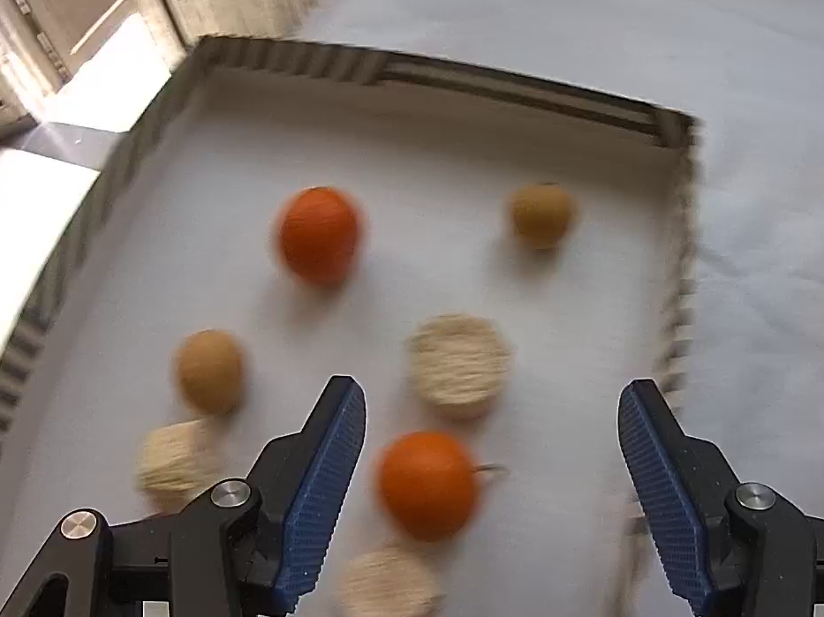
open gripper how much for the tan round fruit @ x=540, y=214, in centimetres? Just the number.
2.4

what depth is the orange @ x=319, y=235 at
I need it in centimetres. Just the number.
17.0

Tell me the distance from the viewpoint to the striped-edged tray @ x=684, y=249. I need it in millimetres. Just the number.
169

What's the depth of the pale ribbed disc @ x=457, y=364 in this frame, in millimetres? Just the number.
161

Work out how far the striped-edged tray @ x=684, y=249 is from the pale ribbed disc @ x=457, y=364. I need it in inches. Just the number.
3.2

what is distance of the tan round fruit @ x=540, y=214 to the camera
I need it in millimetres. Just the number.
185

